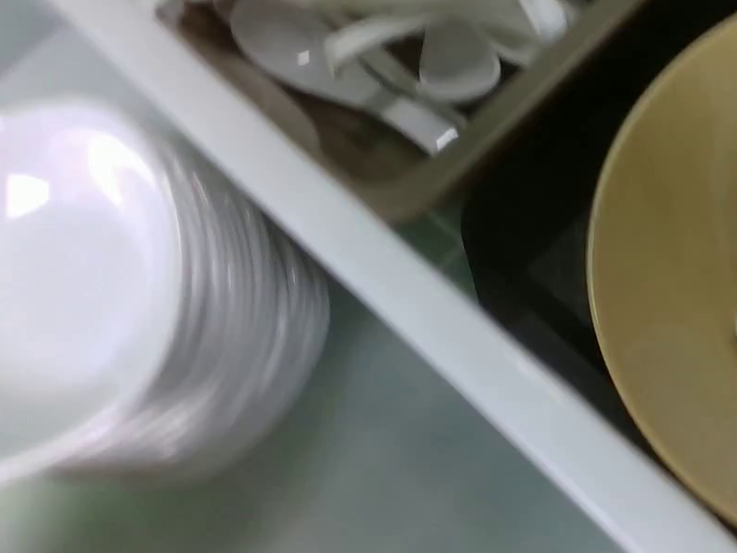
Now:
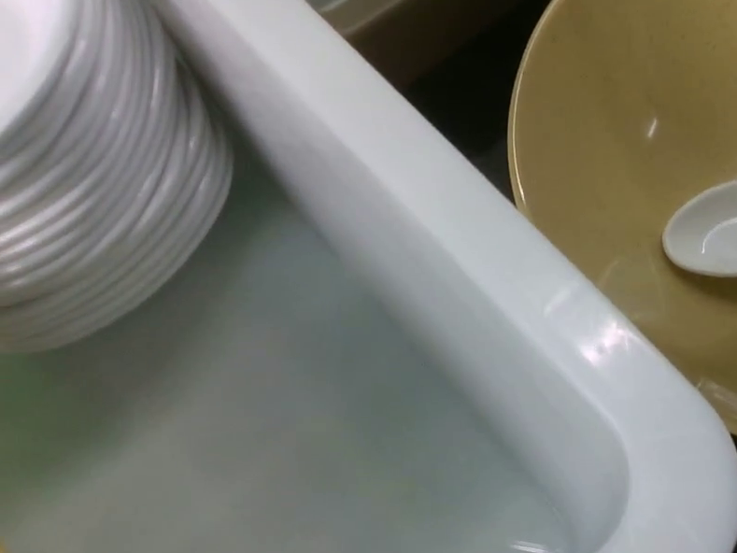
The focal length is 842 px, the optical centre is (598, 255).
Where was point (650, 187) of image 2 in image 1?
[721, 277]
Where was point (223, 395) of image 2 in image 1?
[351, 500]
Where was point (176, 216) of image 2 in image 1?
[290, 366]
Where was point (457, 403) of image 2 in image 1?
[561, 495]
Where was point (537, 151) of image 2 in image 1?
[617, 288]
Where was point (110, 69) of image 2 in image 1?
[221, 275]
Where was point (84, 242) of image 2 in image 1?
[220, 420]
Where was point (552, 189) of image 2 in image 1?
[634, 321]
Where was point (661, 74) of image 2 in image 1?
[723, 165]
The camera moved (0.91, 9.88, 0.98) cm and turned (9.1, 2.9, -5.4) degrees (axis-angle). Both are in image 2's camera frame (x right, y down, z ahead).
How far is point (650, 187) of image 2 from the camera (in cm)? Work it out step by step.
In image 1: (721, 277)
Lens distortion: small
Without the rotation = (721, 277) rotated by (-9.1, -2.9, 5.4) degrees = (671, 422)
Disparity in y = 422 - 187 = 235 px
Pixels from centre = 422 - 255 = 167 px
Depth = (focal length · move down - pixels from centre · move ahead) / disparity = (842 · 9.88 - 167 · 0.98) / 235 = (8318.96 - 163.66) / 235 = 8155.3 / 235 = 34.7 cm
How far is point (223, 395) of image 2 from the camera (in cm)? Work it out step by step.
In image 1: (351, 500)
Lens distortion: small
Without the rotation = (351, 500) rotated by (-9.1, -2.9, 5.4) degrees = (257, 630)
Disparity in y = 630 - 395 = 235 px
Pixels from centre = 630 - 255 = 375 px
Depth = (focal length · move down - pixels from centre · move ahead) / disparity = (842 · 9.88 - 375 · 0.98) / 235 = (8318.96 - 367.5) / 235 = 7951.46 / 235 = 33.8 cm
